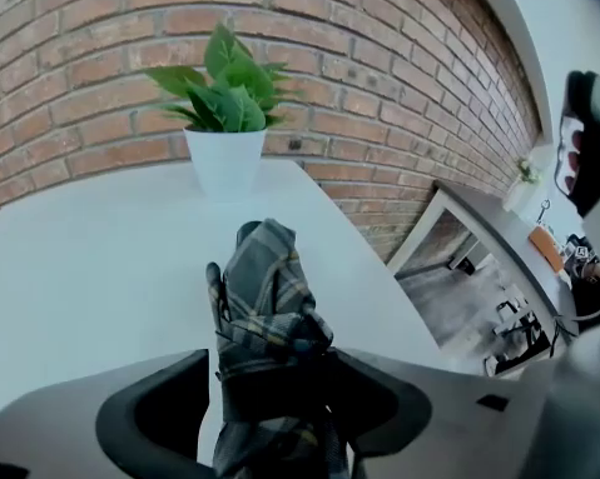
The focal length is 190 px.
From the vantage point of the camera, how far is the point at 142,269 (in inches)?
6.50

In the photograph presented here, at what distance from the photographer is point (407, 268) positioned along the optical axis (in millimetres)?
1167

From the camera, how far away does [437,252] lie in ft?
3.942

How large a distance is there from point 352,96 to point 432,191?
58.9cm

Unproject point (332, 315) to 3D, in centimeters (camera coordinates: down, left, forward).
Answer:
(7.5, -3.4, 17.9)

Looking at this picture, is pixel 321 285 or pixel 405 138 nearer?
pixel 321 285

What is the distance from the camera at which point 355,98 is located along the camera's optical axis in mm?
412

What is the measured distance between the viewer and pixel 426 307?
1.154m

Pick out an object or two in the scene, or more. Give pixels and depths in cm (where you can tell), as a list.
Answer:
- white pot (227,159): 22.2 cm
- umbrella (264,298)

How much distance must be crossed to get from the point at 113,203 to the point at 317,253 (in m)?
0.347

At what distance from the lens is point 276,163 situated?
1.398 feet

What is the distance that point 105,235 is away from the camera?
0.182m

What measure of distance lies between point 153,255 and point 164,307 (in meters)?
0.074

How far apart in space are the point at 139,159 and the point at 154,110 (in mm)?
111

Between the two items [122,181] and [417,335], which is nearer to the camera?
[417,335]

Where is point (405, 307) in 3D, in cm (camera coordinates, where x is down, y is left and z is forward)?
(7.6, -12.5, 20.4)

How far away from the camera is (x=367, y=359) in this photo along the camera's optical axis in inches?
2.76

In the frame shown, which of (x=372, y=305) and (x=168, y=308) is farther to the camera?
(x=372, y=305)
